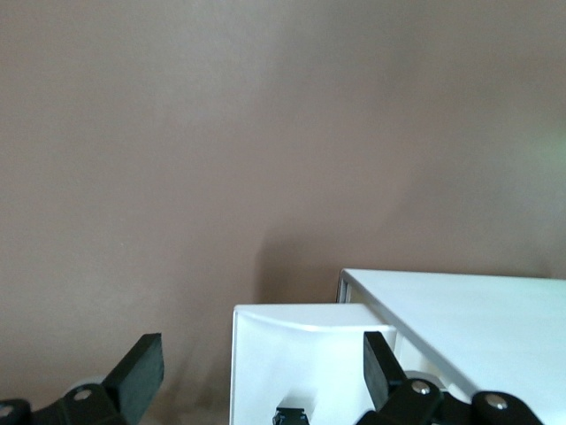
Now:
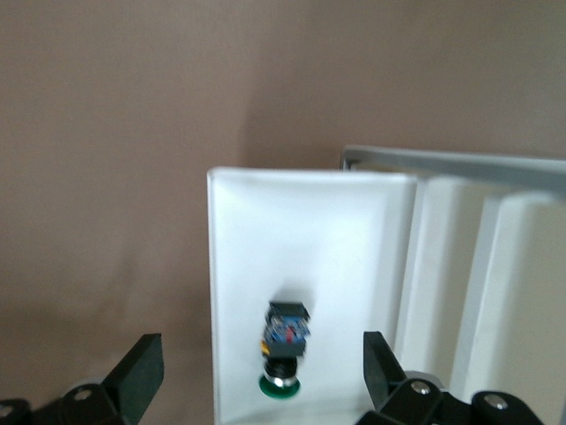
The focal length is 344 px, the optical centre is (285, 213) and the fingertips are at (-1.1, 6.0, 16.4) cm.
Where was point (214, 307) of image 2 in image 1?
[231, 411]
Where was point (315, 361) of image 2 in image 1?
out of view
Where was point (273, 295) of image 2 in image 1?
[281, 402]
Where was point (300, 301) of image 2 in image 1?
[302, 407]
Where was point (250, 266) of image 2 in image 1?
[263, 378]
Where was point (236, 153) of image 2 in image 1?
[254, 273]
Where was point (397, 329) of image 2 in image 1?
out of view
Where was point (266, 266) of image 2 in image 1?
[276, 378]
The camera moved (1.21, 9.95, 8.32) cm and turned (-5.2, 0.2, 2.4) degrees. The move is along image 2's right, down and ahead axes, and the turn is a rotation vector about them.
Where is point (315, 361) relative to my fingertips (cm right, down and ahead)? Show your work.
In image 1: out of view, so can't triangulate
Depth ≈ 33.5 cm
Right of the camera = (x - centre x) × depth / focal length = (315 - 285) × 33.5 / 344 = 2.9 cm
Down from the camera = (y - centre y) × depth / focal length = (361 - 213) × 33.5 / 344 = 14.4 cm
Offset = (right, down, depth) - fingertips = (2.9, 14.4, 33.5) - (-1.1, 6.0, 16.4) = (4.0, 8.4, 17.1) cm
If I closed now, would that point be between the fingertips? no
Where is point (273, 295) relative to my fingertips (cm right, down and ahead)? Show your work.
In image 1: (281, 402)
Lens distortion: small
Corrected for the turn = (281, 402) rotated by (5.2, -0.2, -2.4) degrees = (287, 363)
Shift in y = 363 - 295 = 68 px
Pixels from centre = 363 - 213 = 150 px
Depth = (focal length × move down - pixels from centre × move ahead) / shift = (344 × 9.95 - 150 × 8.32) / 68 = (3422.8 - 1248) / 68 = 2174.8 / 68 = 32.0 cm
Right of the camera = (x - centre x) × depth / focal length = (273 - 285) × 32.0 / 344 = -1.1 cm
Down from the camera = (y - centre y) × depth / focal length = (295 - 213) × 32.0 / 344 = 7.6 cm
Offset = (right, down, depth) - fingertips = (-1.1, 7.6, 32.0) - (-1.1, 6.0, 16.4) = (0.0, 1.6, 15.6) cm
If I closed now, would that point be between the fingertips? no
